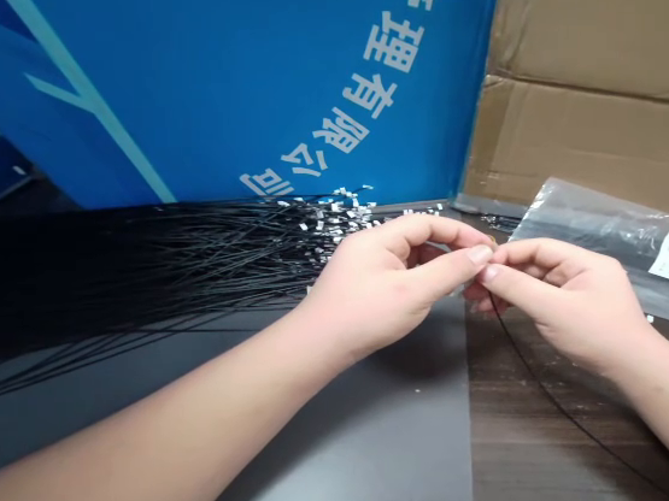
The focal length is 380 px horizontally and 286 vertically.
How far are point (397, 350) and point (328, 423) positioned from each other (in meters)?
0.090

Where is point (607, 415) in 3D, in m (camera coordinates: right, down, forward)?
(0.193, 0.155, 0.214)

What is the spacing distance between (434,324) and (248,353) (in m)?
0.171

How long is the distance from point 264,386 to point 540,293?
0.163m

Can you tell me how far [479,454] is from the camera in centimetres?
20.9

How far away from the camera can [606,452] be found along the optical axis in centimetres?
19.1

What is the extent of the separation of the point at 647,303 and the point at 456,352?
0.213 metres

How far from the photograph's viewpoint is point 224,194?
467mm

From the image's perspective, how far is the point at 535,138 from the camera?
388 mm

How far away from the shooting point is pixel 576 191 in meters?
0.393

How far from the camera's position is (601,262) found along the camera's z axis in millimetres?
199

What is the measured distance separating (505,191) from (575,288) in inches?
10.95

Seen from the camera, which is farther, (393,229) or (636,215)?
(636,215)

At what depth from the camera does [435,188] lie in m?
0.496

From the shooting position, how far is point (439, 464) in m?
0.208

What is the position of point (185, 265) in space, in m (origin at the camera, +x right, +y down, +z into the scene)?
(-0.124, 0.022, 0.390)

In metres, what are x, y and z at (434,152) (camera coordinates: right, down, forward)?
(0.115, -0.143, 0.454)

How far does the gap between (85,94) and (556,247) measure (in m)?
0.370

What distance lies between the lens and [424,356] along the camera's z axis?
28.8 centimetres
